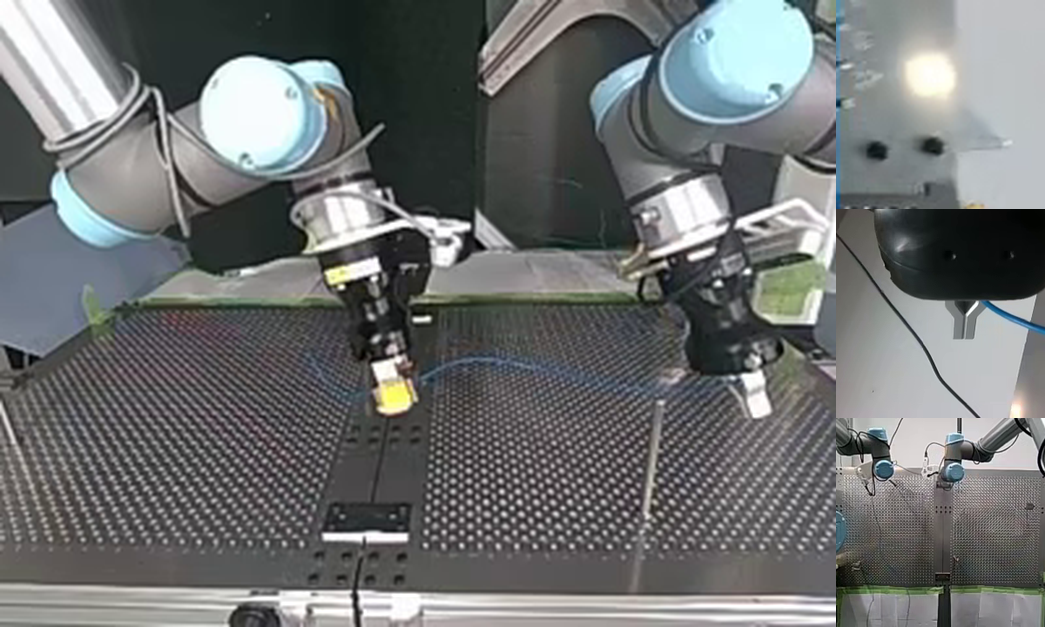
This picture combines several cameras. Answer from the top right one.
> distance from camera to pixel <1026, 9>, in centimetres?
about 36.4 centimetres
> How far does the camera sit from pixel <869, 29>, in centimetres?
about 32.4 centimetres
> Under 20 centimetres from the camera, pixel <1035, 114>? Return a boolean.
false
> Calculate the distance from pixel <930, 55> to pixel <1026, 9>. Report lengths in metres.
about 0.064 metres
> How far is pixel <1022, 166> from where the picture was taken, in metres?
about 0.375 metres
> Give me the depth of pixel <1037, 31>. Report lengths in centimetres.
about 36.7 centimetres
